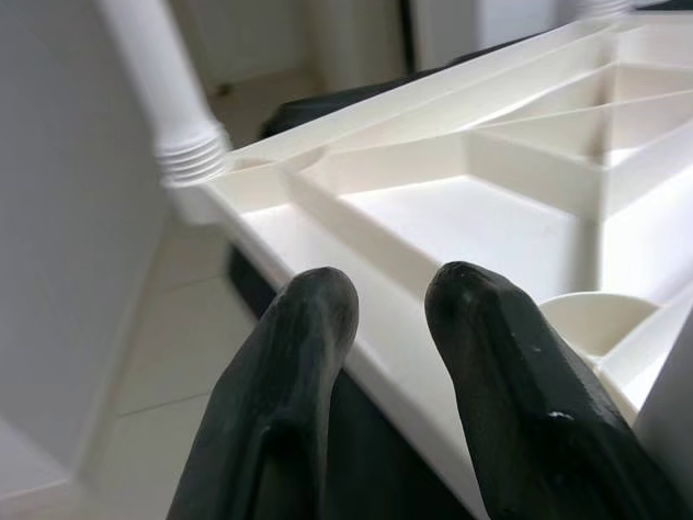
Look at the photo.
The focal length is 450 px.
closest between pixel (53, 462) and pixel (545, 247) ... Pixel (545, 247).
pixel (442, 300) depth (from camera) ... 3.6 in.
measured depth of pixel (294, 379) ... 2.5 in.
